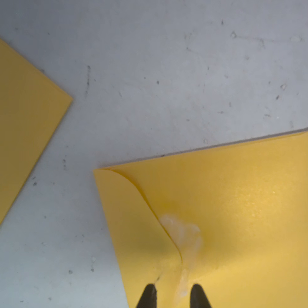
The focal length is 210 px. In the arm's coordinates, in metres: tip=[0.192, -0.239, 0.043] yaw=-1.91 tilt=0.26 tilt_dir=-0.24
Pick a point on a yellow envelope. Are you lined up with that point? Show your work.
Yellow envelope: pixel (231, 219)
Spot straight below the gripper: (177, 261)
Gap right in the image ≈ 0.029 m
Gap up in the image ≈ 0.024 m
Image right, in the arm's axes = (cos(yaw), sin(yaw)) = (cos(-1.91), sin(-1.91)) = (-0.333, -0.943)
Image up, in the arm's axes = (-sin(yaw), cos(yaw)) = (0.943, -0.333)
Move = gap right * image right + gap up * image up = 0.029 * (-0.333, -0.943) + 0.024 * (0.943, -0.333) = (0.013, -0.035) m
Target = tip + move = (0.192, -0.239) + (0.013, -0.035) = (0.205, -0.274) m
Distance to move = sqrt(0.013^2 + (-0.035)^2) = 0.037 m
Lined up (within 0.02 m)? 0.037 >= 0.02, so no
